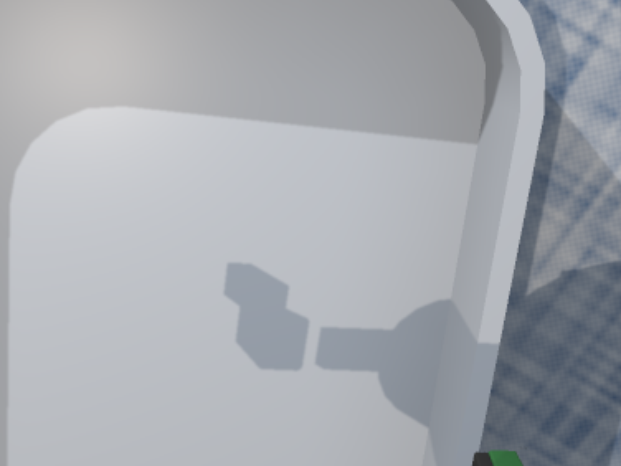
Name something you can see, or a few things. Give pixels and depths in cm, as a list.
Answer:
- tray (162,228): 19.6 cm

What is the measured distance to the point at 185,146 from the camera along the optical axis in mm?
188

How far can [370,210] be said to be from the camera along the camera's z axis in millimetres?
193

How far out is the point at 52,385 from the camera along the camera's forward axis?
0.21 m

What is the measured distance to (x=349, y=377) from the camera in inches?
8.26

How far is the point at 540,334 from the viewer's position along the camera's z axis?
0.21 metres

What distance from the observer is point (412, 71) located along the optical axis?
0.18 metres

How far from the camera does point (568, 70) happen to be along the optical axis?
183mm

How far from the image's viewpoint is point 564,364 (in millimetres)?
211
